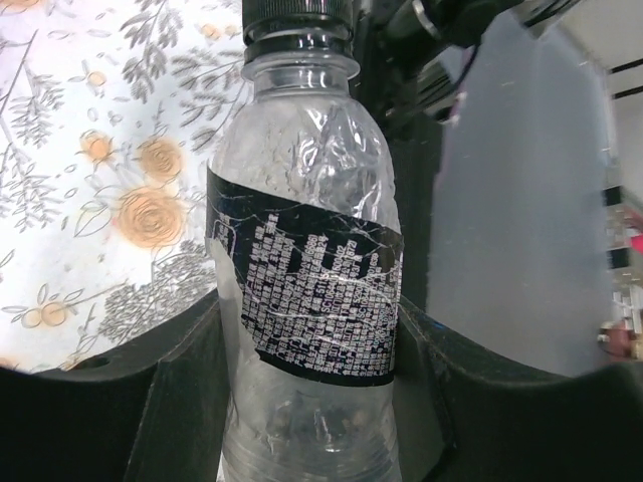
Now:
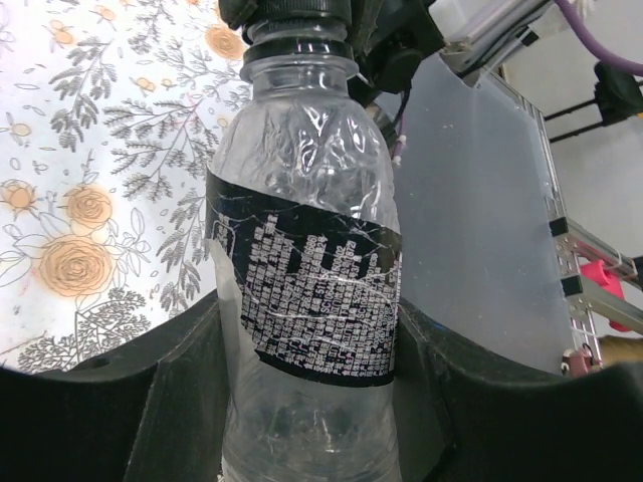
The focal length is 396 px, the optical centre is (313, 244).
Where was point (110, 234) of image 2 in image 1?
[180, 188]
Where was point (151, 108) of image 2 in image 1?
[215, 59]
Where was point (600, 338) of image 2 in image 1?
[641, 312]
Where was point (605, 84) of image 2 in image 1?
out of view
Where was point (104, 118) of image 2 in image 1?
[172, 69]
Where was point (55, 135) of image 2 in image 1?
[127, 85]
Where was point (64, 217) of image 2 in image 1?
[138, 169]
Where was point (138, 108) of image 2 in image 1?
[203, 58]
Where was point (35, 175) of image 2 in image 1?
[111, 126]
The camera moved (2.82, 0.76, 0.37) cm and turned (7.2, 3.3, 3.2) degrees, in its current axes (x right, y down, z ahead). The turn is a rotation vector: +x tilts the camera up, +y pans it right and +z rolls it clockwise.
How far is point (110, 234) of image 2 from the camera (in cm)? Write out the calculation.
Match in image 1: (180, 188)
Lens distortion: small
Without the rotation = (180, 188) rotated by (-7.2, -3.3, -3.2) degrees = (154, 246)
Shift in x = 154 − 110 = 44 px
Pixels from centre = 154 − 313 = -159 px
Depth = (focal length × move right − pixels from centre × move ahead) / shift = (396 × 2.82 − (-159) × 0.37) / 44 = (1116.72 − (-58.83)) / 44 = 1175.55 / 44 = 26.7 cm
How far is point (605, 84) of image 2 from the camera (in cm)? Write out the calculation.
Match in image 1: out of view, so can't triangulate
Depth ≈ 201.8 cm
